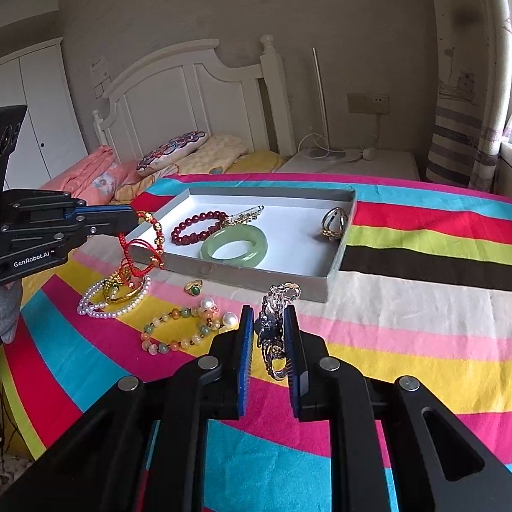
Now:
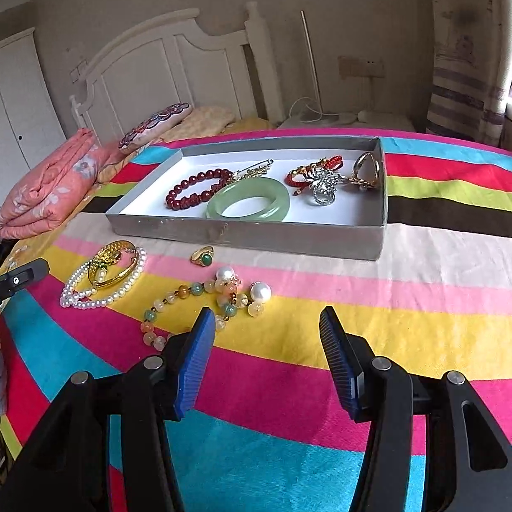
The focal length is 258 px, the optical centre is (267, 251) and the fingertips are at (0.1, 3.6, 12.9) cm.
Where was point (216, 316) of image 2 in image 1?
[195, 334]
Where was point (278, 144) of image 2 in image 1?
[270, 190]
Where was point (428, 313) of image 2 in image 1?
[359, 349]
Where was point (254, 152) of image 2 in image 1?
[249, 197]
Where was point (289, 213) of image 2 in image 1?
[265, 258]
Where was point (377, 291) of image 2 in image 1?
[319, 327]
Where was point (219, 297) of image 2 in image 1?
[200, 320]
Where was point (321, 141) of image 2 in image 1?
[306, 190]
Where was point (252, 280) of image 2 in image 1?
[226, 310]
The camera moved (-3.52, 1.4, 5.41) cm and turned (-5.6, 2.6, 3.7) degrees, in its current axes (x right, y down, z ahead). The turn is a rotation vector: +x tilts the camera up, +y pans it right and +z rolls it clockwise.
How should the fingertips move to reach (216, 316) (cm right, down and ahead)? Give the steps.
In image 1: (195, 334)
Lens distortion: too large to triangulate
Depth ≈ 15.7 cm
Right of the camera ≈ -3.2 cm
Down from the camera ≈ 4.2 cm
Offset = (right, down, depth) − fingertips = (-3.2, 4.2, 15.7) − (0.1, 3.6, 12.9) = (-3.3, 0.6, 2.8) cm
Is that point where the fingertips would close? no
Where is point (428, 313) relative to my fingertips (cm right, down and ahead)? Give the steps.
In image 1: (359, 349)
Lens distortion: too large to triangulate
Depth ≈ 13.6 cm
Right of the camera ≈ 10.2 cm
Down from the camera ≈ 3.9 cm
Offset = (right, down, depth) − fingertips = (10.2, 3.9, 13.6) − (0.1, 3.6, 12.9) = (10.1, 0.3, 0.7) cm
Is that point where the fingertips would close? no
